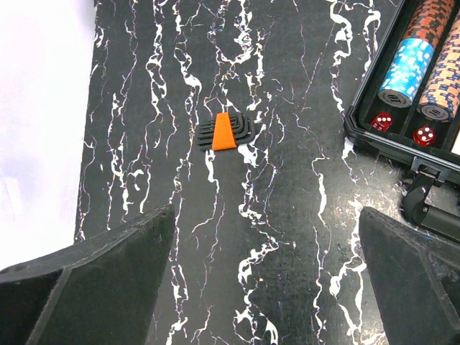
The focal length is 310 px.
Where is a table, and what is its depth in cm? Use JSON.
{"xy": [280, 216], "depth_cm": 37.7}
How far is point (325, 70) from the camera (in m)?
0.408
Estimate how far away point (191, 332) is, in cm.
36.8
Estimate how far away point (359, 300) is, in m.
0.338
